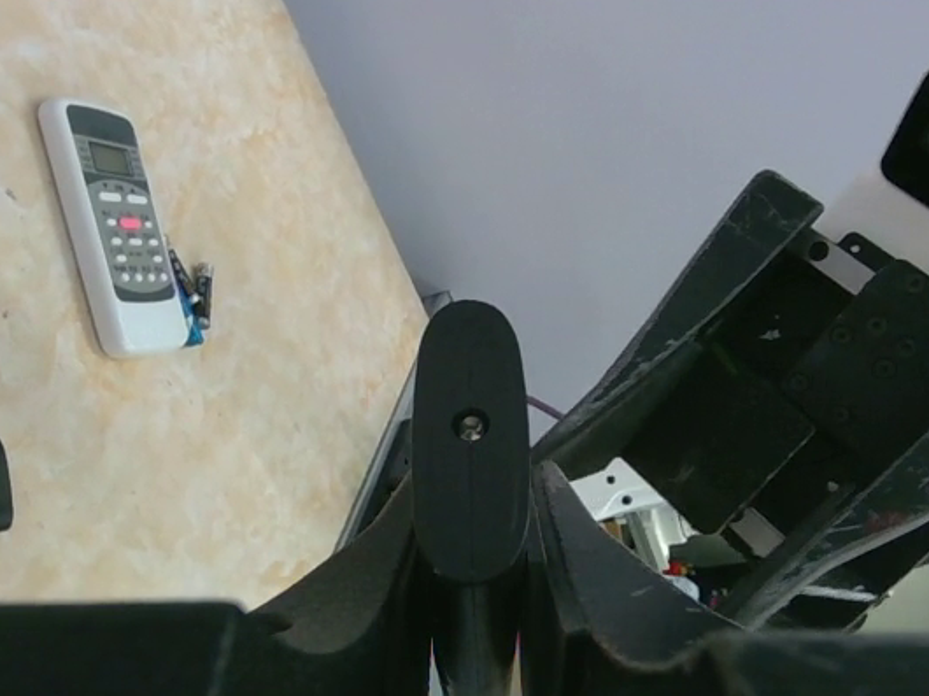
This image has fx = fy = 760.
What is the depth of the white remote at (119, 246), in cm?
38.6
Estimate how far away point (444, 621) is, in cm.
9.8
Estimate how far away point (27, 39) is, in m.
0.381
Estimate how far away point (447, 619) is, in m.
0.097
